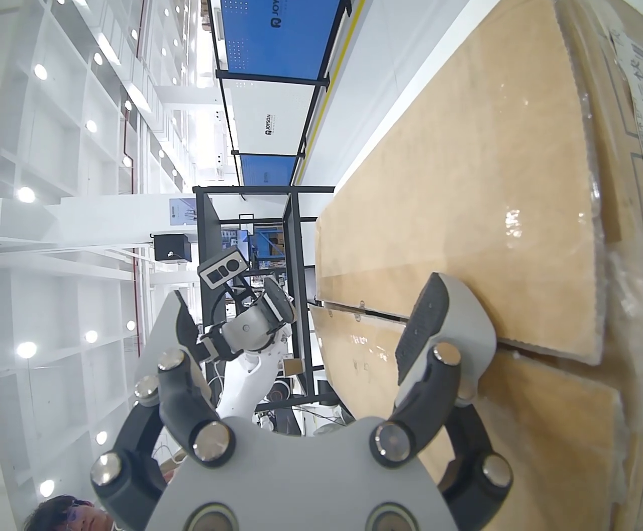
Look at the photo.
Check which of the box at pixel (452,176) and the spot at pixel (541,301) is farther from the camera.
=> the box at pixel (452,176)
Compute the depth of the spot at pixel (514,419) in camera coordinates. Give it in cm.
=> about 8 cm
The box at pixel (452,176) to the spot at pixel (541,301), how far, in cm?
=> about 5 cm
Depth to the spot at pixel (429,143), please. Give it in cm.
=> about 11 cm
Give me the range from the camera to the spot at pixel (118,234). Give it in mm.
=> about 3248 mm
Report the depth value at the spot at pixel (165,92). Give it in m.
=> about 4.25 m
